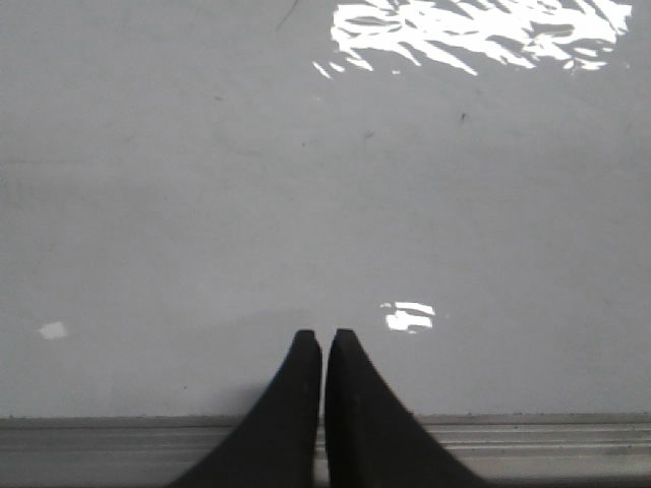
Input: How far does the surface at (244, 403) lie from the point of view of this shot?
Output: About 157 millimetres
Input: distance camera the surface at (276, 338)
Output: About 158 millimetres
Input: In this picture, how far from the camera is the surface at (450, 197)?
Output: About 164 millimetres
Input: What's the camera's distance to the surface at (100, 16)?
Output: About 163 millimetres
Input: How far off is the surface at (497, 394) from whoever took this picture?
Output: About 160 millimetres
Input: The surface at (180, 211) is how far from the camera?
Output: About 159 millimetres
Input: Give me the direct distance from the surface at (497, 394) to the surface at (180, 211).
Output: About 116 millimetres
